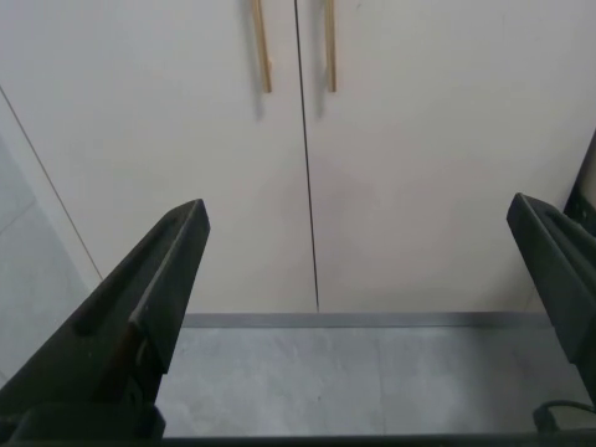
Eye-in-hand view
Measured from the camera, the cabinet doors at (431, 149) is 55.8 cm away.
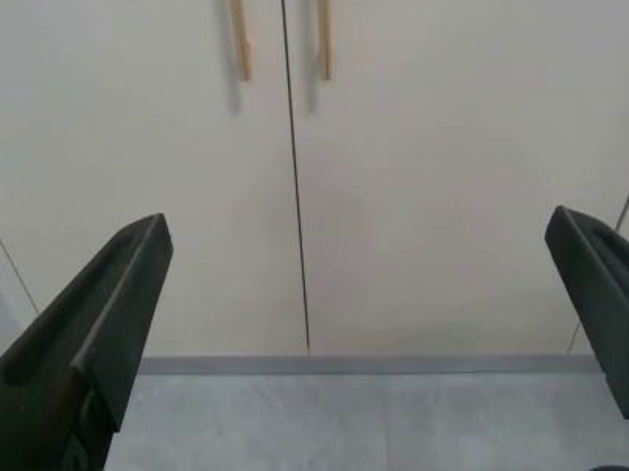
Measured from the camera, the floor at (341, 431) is 79.8 cm away.
